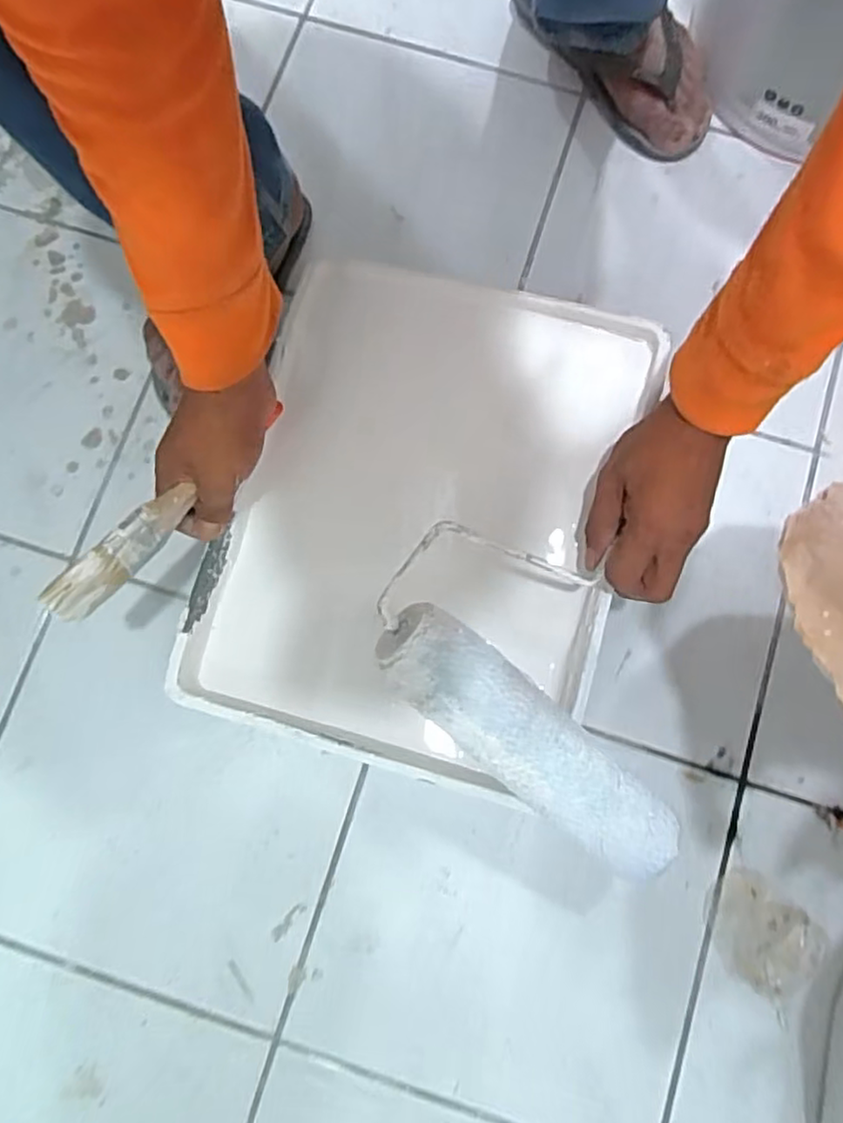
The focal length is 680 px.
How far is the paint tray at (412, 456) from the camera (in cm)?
50.9
